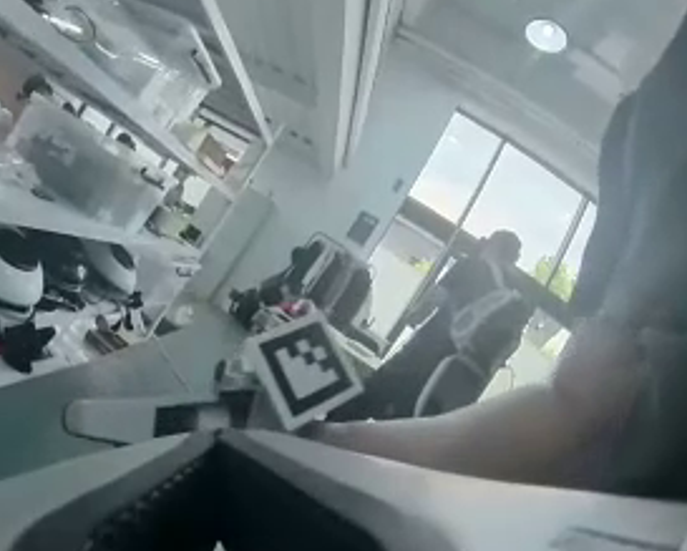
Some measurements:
farther target (the surface at 74,250, the surface at 471,51): the surface at 471,51
3D dist the surface at 129,205 to the surface at 147,21: 633 mm
measured distance the surface at 74,116 to the surface at 74,250: 513 mm
farther item, the surface at 79,129 vs the surface at 147,21: the surface at 79,129
distance from the surface at 285,242 to the surface at 79,129: 3397 mm
depth of the surface at 74,116: 1054 mm
closer to viewer the surface at 285,242 vs the surface at 129,205: the surface at 129,205
